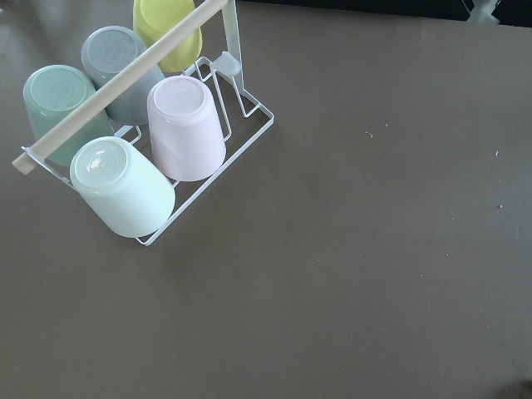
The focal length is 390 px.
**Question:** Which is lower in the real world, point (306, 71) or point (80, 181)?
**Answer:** point (306, 71)

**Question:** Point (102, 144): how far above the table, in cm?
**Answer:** 15.8

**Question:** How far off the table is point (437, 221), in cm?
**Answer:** 0.0

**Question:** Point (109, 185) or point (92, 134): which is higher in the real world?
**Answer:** point (109, 185)

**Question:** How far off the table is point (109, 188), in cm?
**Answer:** 16.1

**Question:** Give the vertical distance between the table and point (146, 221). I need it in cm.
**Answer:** 10.8

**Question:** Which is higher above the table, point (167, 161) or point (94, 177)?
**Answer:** point (94, 177)

